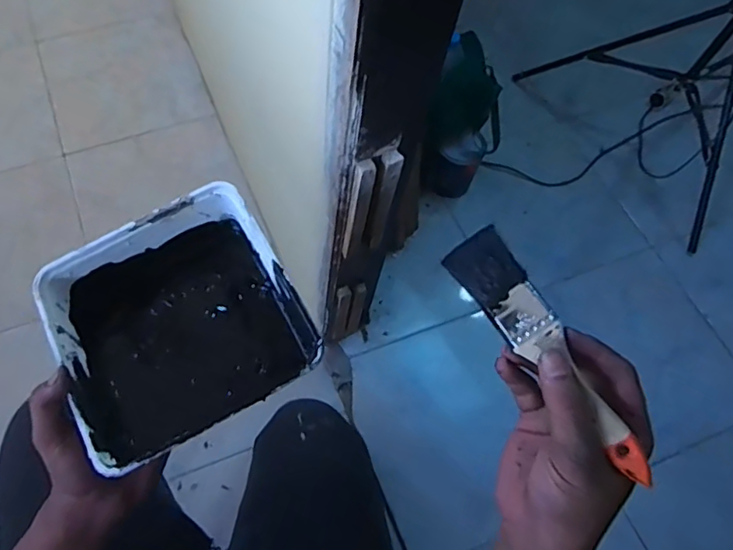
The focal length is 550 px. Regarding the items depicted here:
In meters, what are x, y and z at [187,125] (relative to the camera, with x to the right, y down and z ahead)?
(-0.430, -0.359, 1.286)

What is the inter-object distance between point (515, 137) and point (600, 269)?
415mm

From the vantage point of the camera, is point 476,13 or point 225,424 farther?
point 476,13

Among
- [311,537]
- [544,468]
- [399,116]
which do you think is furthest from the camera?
[311,537]

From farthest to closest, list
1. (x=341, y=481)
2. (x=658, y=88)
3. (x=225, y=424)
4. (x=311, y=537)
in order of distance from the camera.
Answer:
(x=658, y=88)
(x=225, y=424)
(x=341, y=481)
(x=311, y=537)

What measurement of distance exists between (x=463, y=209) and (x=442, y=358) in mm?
374

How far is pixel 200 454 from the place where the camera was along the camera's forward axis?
980 mm

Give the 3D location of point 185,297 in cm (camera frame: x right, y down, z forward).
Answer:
(-17.5, 2.1, 51.7)

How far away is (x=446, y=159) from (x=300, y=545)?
0.81m

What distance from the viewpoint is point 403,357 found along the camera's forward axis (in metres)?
1.09

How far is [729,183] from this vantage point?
1.41 meters

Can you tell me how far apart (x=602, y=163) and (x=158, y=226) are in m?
1.18

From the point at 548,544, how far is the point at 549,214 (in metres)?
1.04

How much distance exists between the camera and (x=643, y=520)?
3.521 ft

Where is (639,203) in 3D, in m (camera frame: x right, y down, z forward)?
(0.630, -0.167, 1.324)

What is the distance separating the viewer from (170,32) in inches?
56.68

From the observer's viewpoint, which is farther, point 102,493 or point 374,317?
point 374,317

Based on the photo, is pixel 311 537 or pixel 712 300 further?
pixel 712 300

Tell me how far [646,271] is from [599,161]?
1.014 ft

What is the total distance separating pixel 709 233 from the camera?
1381 millimetres

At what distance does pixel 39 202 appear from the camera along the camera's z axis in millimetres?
1156

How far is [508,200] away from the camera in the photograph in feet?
4.27

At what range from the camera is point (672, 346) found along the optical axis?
3.654 ft
